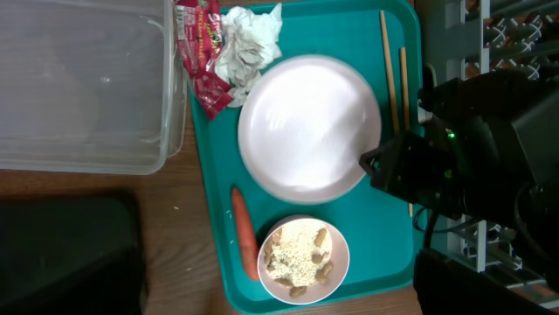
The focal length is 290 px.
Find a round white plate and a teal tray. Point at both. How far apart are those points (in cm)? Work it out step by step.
Round white plate: pixel (309, 122), depth ≈ 37.8 cm
Teal tray: pixel (330, 27), depth ≈ 36.4 cm
Difference across the image ≈ 12.4 cm
Depth difference = 37.8 - 36.4 = 1.4 cm
Total distance = √(difference across the image² + depth difference²) = √(12.4² + 1.4²) = 12.5 cm
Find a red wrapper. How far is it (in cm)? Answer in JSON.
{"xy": [196, 12], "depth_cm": 31.0}
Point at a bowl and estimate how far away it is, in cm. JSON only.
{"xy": [319, 290], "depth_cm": 38.4}
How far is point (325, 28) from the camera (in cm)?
36.3
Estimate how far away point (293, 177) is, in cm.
38.4
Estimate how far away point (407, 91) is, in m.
0.387
